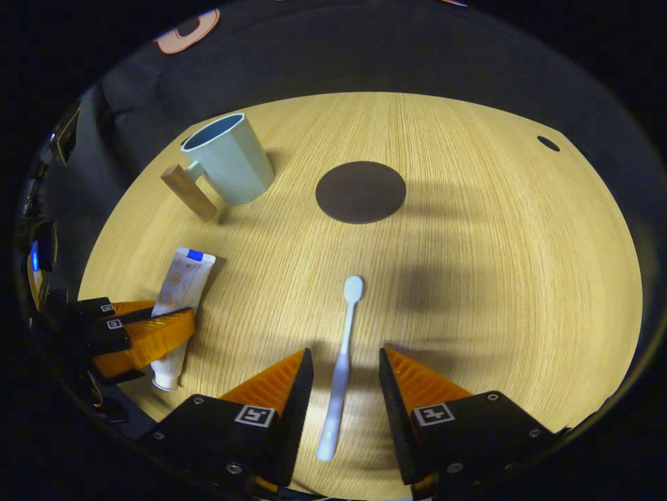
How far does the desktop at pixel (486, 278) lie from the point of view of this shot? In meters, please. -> 0.14 meters
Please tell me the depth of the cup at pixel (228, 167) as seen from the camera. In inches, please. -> 7 inches
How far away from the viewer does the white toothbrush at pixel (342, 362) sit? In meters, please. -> 0.13 meters
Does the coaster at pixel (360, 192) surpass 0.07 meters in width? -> yep
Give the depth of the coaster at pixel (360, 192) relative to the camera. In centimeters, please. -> 20 centimeters
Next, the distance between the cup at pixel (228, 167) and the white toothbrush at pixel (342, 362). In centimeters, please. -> 21 centimeters
